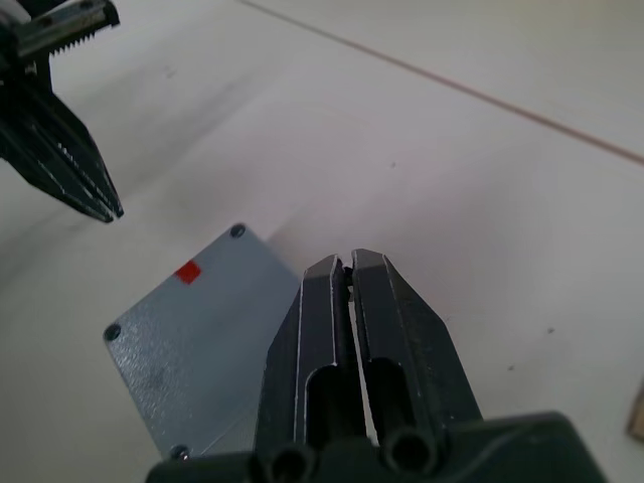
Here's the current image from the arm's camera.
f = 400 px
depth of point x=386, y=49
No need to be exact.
12 inches.
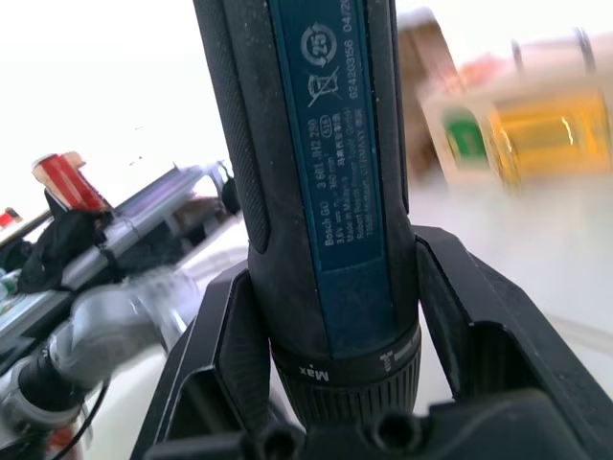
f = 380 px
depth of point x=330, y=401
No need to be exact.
3 inches.
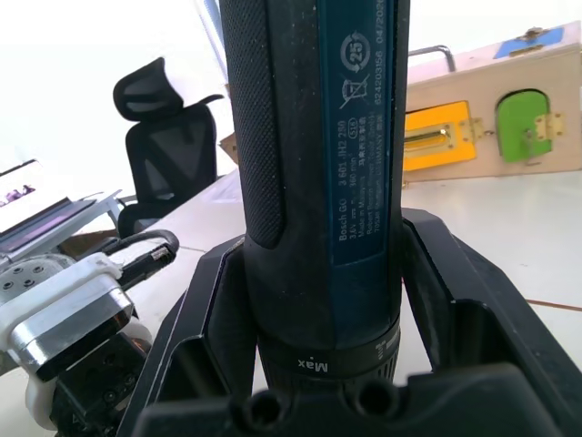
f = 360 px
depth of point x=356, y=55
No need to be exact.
2 inches.
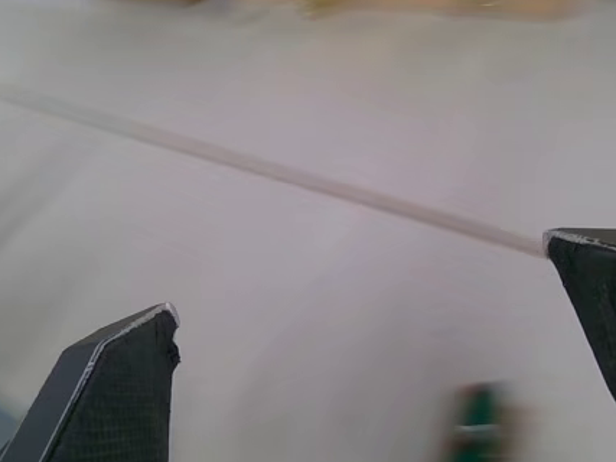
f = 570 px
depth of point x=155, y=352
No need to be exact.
4 inches.
